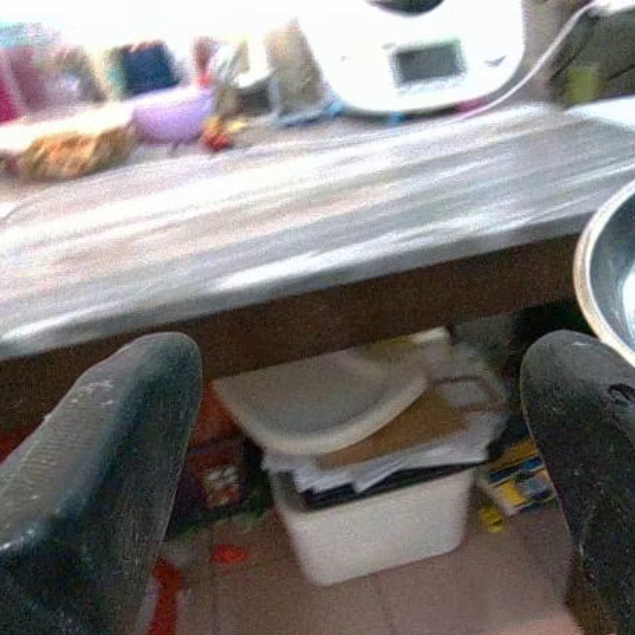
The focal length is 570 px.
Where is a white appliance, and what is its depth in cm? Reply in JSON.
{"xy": [394, 56], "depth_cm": 73.2}
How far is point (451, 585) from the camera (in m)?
0.919
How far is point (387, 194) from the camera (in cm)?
48.9
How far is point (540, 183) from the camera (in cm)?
46.5
